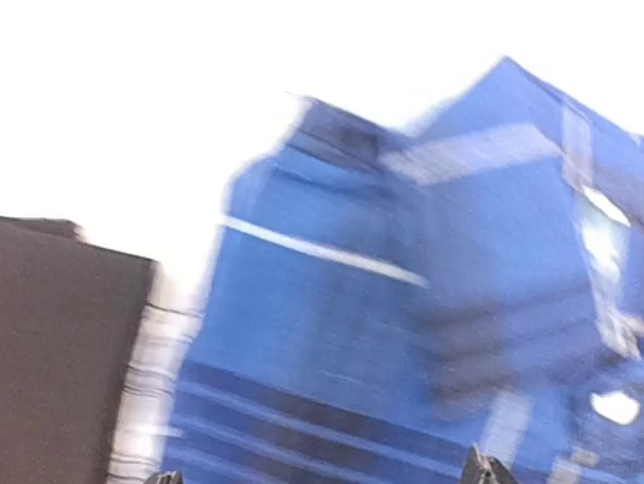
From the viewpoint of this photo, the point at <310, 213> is 15.4 cm away.
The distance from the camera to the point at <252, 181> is 16.0 cm.
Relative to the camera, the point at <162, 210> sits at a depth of 28.3 cm.
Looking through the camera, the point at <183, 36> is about 33.4 cm away.
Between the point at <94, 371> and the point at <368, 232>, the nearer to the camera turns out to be the point at <368, 232>.
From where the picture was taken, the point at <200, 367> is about 14.8 cm away.
